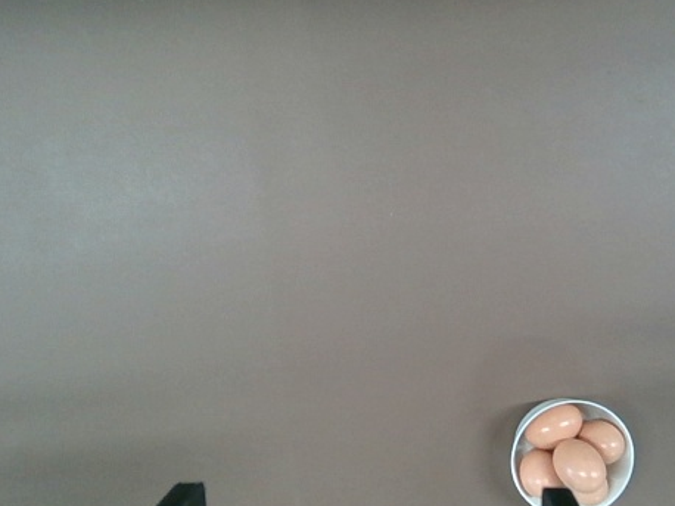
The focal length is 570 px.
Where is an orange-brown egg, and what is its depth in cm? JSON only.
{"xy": [554, 425], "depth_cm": 54.9}
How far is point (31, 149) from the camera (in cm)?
54.9
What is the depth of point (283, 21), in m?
0.54
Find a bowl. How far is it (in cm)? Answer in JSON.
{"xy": [616, 472], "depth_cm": 55.4}
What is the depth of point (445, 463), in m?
0.59
